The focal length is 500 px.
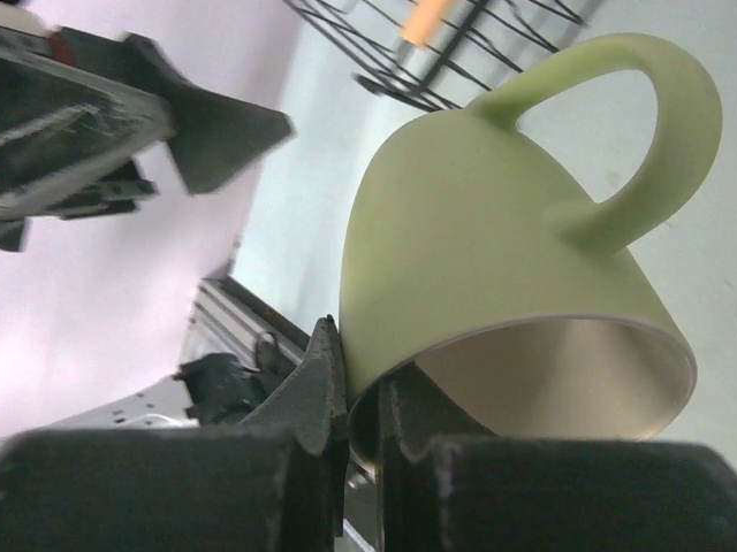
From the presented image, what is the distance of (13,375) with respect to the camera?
2.248 feet

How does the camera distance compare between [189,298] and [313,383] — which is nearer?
[313,383]

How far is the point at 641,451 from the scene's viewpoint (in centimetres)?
3.3

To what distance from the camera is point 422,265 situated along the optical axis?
108 millimetres

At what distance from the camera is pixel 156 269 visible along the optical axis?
30.49 inches

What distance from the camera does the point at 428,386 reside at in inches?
3.74

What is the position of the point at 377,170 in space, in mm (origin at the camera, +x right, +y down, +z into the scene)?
(3, -31, 149)

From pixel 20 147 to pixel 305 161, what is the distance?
1.589 feet

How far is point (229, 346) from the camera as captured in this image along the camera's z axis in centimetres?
74.7

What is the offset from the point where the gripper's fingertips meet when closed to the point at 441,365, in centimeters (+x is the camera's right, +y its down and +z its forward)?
(2.5, 1.1, 0.9)

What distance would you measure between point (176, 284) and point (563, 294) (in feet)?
2.61

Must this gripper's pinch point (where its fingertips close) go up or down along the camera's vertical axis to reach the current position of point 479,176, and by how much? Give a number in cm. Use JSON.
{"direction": "up", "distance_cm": 4.1}

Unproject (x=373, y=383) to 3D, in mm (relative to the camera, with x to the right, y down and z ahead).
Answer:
(1, 21, 98)

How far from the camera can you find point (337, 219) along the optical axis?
607 mm

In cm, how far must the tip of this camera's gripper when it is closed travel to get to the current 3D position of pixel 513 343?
4.9

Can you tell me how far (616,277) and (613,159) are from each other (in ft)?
1.09

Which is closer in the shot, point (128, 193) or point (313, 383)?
point (313, 383)

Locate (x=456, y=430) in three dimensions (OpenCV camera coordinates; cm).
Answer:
(1.4, 2.4, 7.6)

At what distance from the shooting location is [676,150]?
88 millimetres

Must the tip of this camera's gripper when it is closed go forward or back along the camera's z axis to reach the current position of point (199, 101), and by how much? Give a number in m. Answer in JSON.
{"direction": "forward", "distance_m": 0.130}

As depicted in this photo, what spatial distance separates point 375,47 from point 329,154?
138 mm

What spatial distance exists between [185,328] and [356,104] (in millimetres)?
488

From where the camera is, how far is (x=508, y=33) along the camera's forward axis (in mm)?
461

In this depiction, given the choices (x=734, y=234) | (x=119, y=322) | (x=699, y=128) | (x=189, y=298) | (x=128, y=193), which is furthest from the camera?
(x=189, y=298)

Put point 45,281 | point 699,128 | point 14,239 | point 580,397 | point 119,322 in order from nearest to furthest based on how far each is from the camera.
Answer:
1. point 699,128
2. point 580,397
3. point 14,239
4. point 45,281
5. point 119,322

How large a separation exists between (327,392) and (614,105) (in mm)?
392
